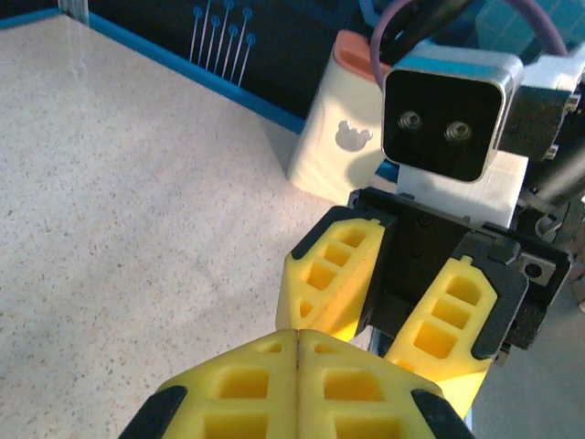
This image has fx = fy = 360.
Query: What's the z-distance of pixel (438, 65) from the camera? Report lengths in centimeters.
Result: 12.3 centimeters.
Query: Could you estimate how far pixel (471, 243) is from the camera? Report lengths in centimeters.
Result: 13.4 centimeters.
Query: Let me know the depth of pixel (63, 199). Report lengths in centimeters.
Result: 40.5 centimeters.
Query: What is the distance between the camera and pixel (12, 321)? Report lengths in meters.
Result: 0.310 meters.
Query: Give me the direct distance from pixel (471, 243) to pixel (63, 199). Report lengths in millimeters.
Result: 429 millimeters.
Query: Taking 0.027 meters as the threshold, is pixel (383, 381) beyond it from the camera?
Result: Yes.
